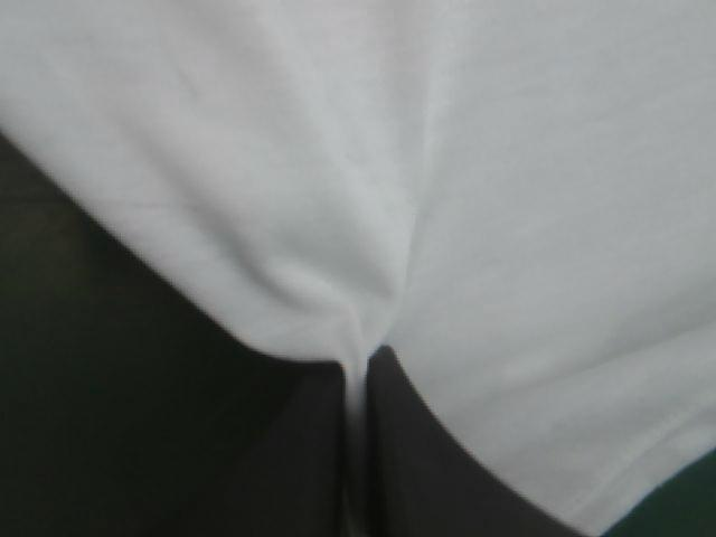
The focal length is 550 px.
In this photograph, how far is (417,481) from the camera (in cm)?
7.0

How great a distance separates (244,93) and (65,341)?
0.071 meters

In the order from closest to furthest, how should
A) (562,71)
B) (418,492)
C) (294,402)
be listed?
1. (418,492)
2. (294,402)
3. (562,71)

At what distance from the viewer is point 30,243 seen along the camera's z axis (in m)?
0.119

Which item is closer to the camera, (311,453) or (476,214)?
(311,453)

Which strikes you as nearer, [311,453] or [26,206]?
[311,453]

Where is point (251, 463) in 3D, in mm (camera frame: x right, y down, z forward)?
(-14, 30, 74)

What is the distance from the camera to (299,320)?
0.392 ft

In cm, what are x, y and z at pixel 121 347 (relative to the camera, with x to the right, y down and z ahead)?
(-5.4, 2.5, 13.0)

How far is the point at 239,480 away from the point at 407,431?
26mm

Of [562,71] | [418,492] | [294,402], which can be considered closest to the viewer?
[418,492]

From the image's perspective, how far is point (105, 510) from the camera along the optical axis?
0.146m

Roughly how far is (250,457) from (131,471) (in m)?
0.085

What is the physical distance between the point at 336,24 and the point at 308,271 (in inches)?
2.02

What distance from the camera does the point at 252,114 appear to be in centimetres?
11.1

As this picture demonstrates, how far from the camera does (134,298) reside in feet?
0.413

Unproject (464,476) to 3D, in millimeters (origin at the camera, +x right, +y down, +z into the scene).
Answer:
(14, 30, 71)

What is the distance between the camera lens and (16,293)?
0.123m

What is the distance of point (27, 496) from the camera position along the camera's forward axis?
0.464 feet

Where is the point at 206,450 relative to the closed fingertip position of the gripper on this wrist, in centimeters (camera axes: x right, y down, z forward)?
(-3.9, 2.2, 2.3)

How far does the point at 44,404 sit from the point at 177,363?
0.108 ft

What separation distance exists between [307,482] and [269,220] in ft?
0.189

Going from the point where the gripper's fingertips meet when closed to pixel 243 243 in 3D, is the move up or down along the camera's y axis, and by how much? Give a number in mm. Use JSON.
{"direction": "up", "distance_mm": 31}

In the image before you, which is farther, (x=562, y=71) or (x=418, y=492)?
(x=562, y=71)

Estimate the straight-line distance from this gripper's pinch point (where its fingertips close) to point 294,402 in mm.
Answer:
31

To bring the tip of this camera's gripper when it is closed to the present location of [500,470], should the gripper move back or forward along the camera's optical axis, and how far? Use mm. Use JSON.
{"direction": "forward", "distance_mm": 35}

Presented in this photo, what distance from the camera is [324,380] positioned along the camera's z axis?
9.8 centimetres
